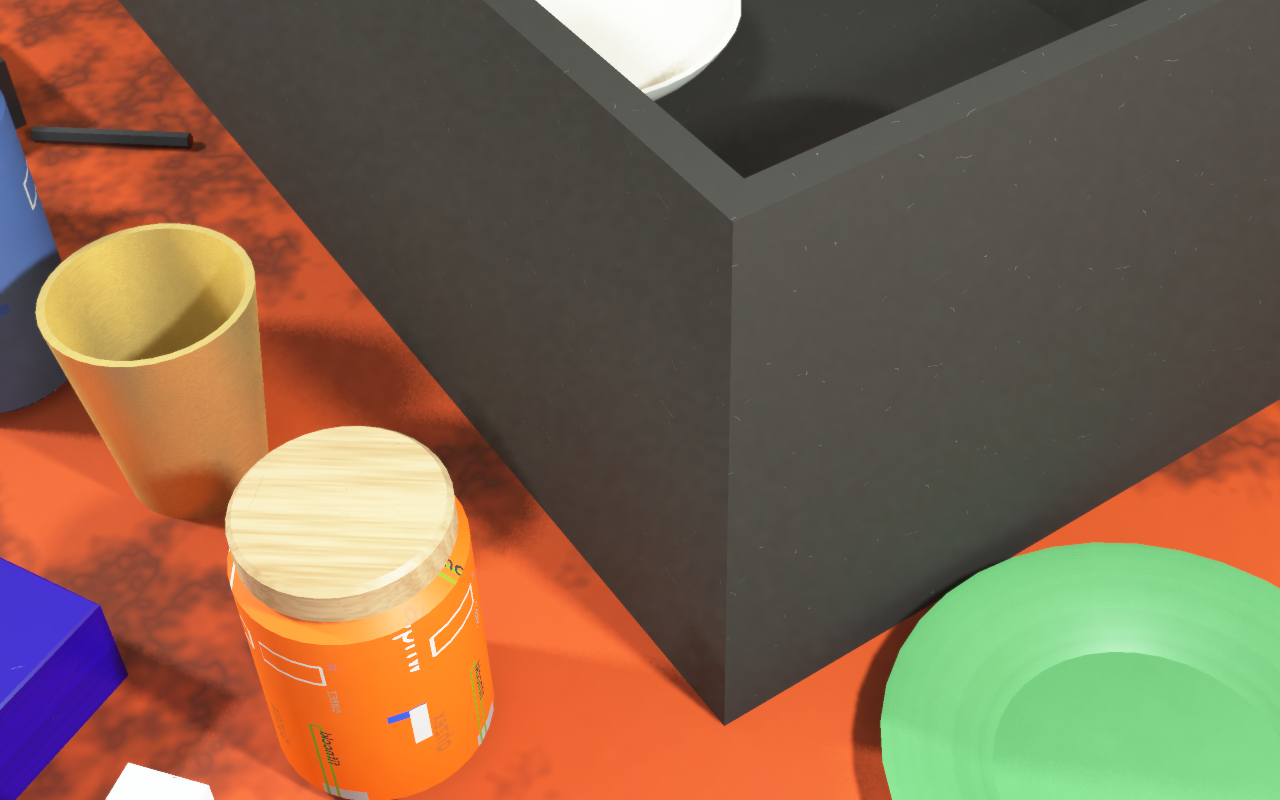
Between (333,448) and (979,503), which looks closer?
(333,448)

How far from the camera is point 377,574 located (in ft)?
1.588

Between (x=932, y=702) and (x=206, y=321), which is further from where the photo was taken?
(x=206, y=321)

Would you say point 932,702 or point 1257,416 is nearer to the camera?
point 932,702

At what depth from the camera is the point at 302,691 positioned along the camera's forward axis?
51.3cm

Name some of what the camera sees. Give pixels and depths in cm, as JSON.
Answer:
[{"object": "cup", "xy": [178, 398], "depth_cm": 59.3}]

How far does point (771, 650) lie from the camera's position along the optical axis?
0.563 m

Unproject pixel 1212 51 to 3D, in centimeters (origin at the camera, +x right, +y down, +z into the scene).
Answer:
(16.8, -10.2, 49.7)

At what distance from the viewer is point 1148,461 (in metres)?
0.642

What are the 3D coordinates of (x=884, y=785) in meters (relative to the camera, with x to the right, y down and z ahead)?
(0.080, 0.127, 0.558)

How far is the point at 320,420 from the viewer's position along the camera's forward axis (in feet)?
2.240

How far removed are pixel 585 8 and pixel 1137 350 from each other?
30.9 cm

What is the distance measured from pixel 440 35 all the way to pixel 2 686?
251 millimetres

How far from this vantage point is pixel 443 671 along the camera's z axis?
1.712ft

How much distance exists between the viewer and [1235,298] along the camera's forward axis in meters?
0.601

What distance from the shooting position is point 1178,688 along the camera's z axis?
57.7 cm

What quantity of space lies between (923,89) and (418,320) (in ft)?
0.968

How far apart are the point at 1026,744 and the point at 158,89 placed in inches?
21.26
